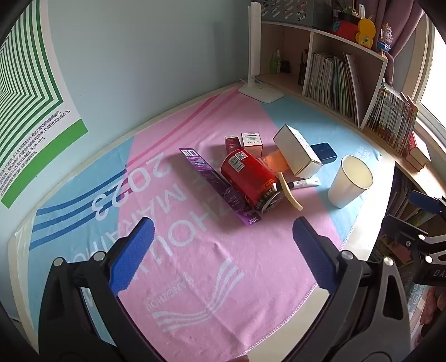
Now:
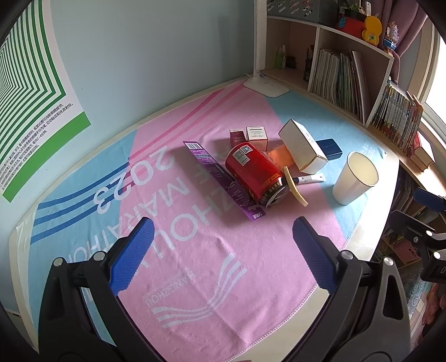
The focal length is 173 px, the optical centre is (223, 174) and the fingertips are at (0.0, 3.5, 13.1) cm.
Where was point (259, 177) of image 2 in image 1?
[254, 183]
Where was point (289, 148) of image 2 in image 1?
[284, 154]
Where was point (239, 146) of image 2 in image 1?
[234, 153]
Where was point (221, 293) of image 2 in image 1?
[219, 297]
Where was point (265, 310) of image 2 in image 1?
[263, 313]
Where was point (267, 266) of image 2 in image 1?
[264, 270]
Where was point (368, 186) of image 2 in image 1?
[363, 189]
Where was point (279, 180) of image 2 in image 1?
[274, 185]
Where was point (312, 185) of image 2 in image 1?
[307, 189]
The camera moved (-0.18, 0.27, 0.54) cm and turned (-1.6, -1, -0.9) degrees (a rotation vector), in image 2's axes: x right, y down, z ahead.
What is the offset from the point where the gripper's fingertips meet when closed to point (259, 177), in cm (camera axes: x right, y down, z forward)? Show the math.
In image 1: (254, 183)
Lens distortion: small
Corrected for the turn = (254, 183) rotated by (1.6, 1, 0.9) degrees = (257, 179)
Parallax in x = 257 − 259 = -2 px, too small to triangulate
Depth ≈ 26.1 cm
Right of the camera = (x − centre x) × depth ÷ focal length = (259 − 223) × 26.1 ÷ 173 = 5.4 cm
Down from the camera = (y − centre y) × depth ÷ focal length = (177 − 174) × 26.1 ÷ 173 = 0.5 cm
From the fingertips = (right, down, depth) − fingertips = (5.4, 0.5, 26.1) − (0.0, 3.5, 13.1) = (5.4, -3.0, 13.0) cm
Is that point where the fingertips would close? no
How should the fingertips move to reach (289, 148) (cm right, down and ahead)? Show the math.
In image 1: (284, 154)
Lens distortion: small
Corrected for the turn = (284, 154) rotated by (1.6, 1, 0.9) degrees = (288, 150)
Parallax in y = 150 − 148 = 2 px, too small to triangulate
Depth ≈ 33.4 cm
Right of the camera ≈ 13.4 cm
Down from the camera ≈ -5.2 cm
From the fingertips = (right, down, depth) − fingertips = (13.4, -5.2, 33.4) − (0.0, 3.5, 13.1) = (13.4, -8.7, 20.3) cm
Is that point where the fingertips would close? no
